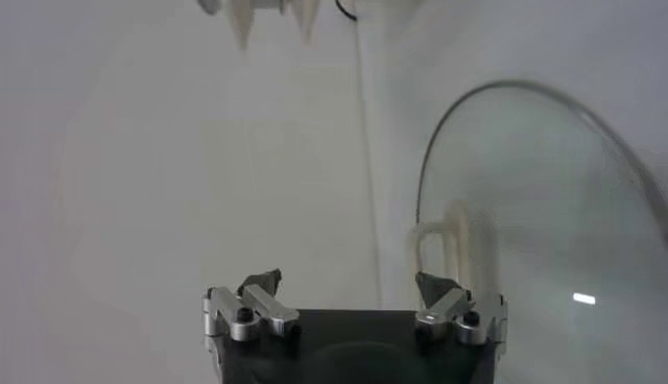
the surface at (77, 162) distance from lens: 58.5 cm.
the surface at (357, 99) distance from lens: 61.7 cm.
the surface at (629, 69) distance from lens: 17.4 cm.
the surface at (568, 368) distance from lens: 22.9 cm.
